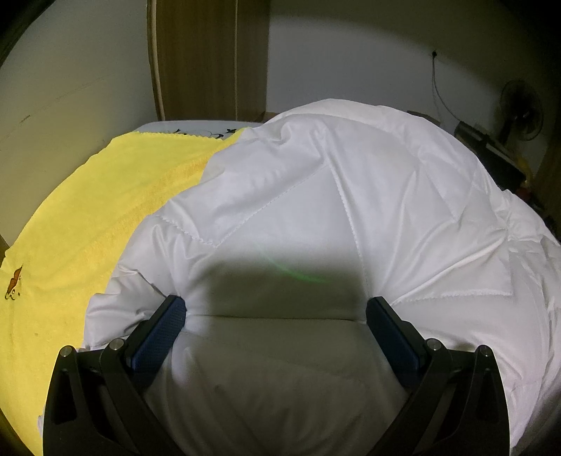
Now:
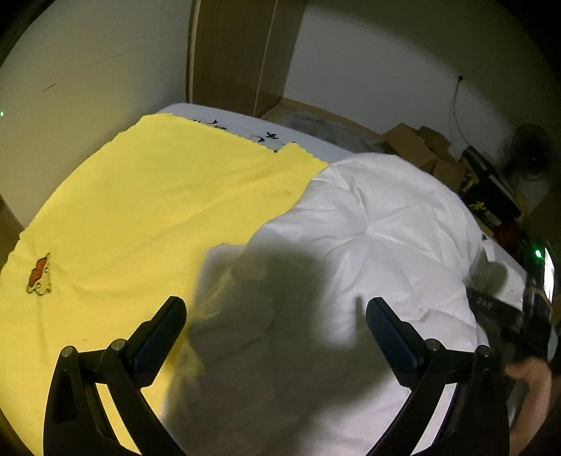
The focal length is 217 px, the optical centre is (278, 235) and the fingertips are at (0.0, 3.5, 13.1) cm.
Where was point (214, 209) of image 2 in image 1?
[159, 198]
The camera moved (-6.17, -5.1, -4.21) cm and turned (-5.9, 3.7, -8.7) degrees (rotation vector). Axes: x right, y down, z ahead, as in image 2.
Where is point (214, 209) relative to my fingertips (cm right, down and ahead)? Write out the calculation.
In image 1: (159, 198)
Lens distortion: too large to triangulate
Estimated depth ≈ 23.3 cm
Right of the camera ≈ -7.1 cm
Down from the camera ≈ -2.9 cm
Offset = (right, down, depth) - fingertips = (-7.1, -2.9, 23.3) - (0.0, 3.5, 13.1) = (-7.1, -6.4, 10.2) cm
Is that point where the fingertips would close? no
